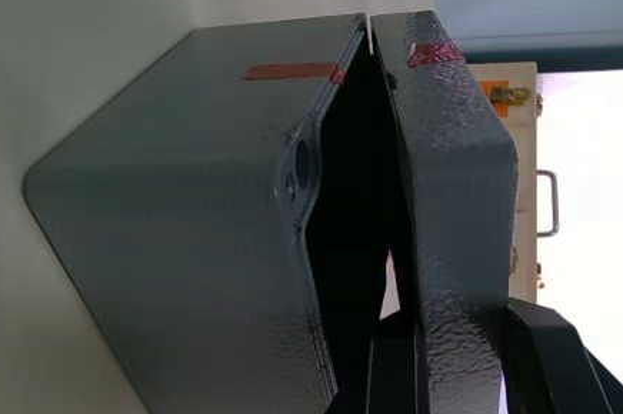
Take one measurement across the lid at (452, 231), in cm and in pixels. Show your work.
Actual span: about 1.5 cm
Edges: (415, 237), (513, 223)
Span in pixels = sqrt((513 - 415)^2 + (237 - 223)^2) = 99 px
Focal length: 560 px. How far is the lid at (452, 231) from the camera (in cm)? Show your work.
Depth = focal length * actual span / span in pixels = 560 * 1.5 / 99 = 8.5 cm
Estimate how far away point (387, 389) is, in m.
0.08
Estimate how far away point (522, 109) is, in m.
0.47
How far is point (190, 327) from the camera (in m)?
0.10
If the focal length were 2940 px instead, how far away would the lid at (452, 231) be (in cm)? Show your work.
Depth = focal length * actual span / span in pixels = 2940 * 1.5 / 99 = 44.5 cm
